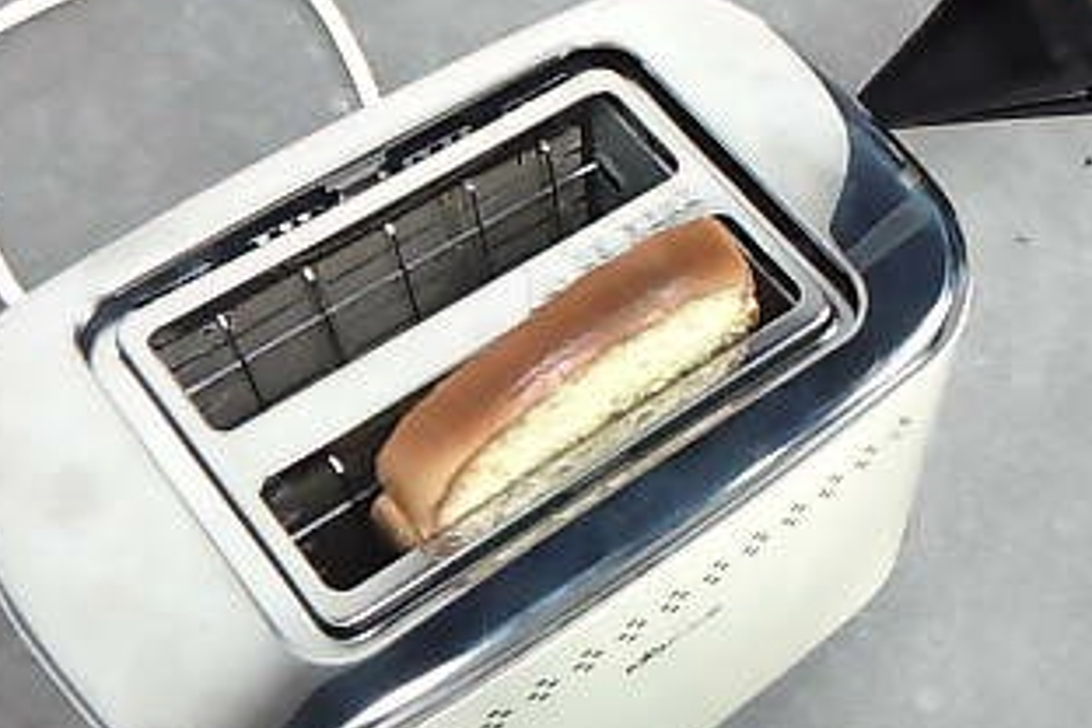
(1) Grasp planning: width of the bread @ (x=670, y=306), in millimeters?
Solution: 32 millimeters.
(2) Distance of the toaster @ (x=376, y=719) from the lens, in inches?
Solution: 13.8 inches.
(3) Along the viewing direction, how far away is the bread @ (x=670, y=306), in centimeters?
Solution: 39.1 centimeters.
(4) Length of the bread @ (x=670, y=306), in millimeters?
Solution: 112 millimeters.
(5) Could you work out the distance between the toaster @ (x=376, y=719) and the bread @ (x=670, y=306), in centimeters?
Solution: 12.1 centimeters.
